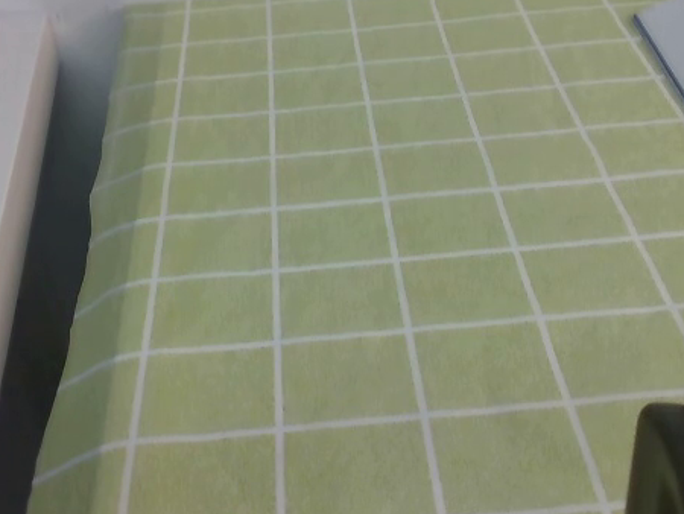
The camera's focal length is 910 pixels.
Q1. What's the distance from my viewpoint to the surface at (658, 90), in mm?
A1. 484 mm

Q2. The surface at (344, 108) vs the surface at (332, 490): is the first one nearer the camera? Reply YES or NO.
A2. NO

Q3. For this image, is the camera closer to the surface at (304, 394) or not, when compared with the surface at (192, 116)? Reply YES or NO.
A3. YES

Q4. Depth to the surface at (395, 158), please. (in mm)
A4. 453 mm

Q5. Can you estimate how far the surface at (395, 158) is from the surface at (265, 418), in mm?
A5. 169 mm

Q6. Estimate, in the real 3D scene, the distance from the surface at (192, 116) to the surface at (344, 108). (in mm)
A6. 82 mm

